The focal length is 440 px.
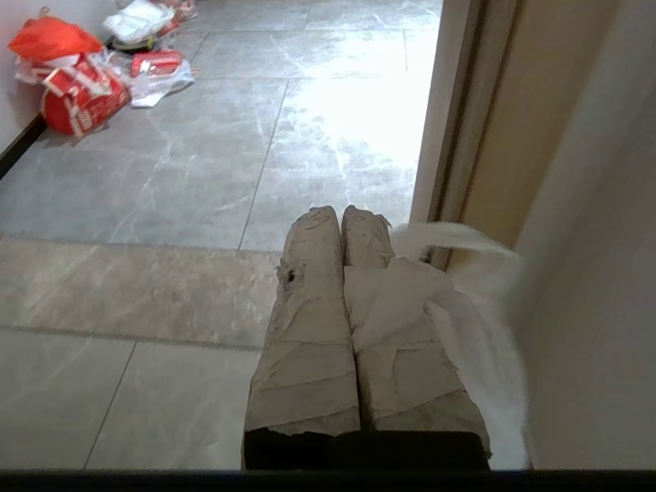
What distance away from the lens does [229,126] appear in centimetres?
137.3

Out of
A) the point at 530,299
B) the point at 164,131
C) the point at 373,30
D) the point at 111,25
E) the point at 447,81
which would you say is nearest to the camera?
the point at 447,81

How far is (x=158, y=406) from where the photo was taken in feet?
2.528

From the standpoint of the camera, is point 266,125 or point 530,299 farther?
point 266,125

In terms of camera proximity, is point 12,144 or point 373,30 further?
point 373,30

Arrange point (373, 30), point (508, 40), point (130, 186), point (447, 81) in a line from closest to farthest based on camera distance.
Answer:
point (508, 40) → point (447, 81) → point (130, 186) → point (373, 30)

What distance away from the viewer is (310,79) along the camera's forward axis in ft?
5.112

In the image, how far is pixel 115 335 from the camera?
2.847 feet

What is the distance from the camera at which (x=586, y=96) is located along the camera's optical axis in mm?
429

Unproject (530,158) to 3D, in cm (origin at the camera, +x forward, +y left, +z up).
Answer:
(47.7, -21.1, 9.1)

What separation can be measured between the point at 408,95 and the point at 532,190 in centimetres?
105.1

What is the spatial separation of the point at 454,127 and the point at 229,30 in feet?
5.399

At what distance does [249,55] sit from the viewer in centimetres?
170.0

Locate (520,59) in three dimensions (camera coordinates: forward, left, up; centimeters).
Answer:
(40.1, -16.9, 16.4)

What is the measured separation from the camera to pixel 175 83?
1.509 m

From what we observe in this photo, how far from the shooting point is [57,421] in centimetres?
75.1

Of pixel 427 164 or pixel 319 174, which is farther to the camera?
pixel 319 174

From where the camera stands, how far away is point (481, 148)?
477mm

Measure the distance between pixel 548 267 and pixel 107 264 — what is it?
890 millimetres

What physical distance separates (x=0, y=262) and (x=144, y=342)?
18.34 inches

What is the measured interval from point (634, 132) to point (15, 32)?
5.173 feet

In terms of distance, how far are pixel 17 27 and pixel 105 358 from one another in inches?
43.48

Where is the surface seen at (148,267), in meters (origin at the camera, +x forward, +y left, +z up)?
(0.989, 0.411, -0.049)
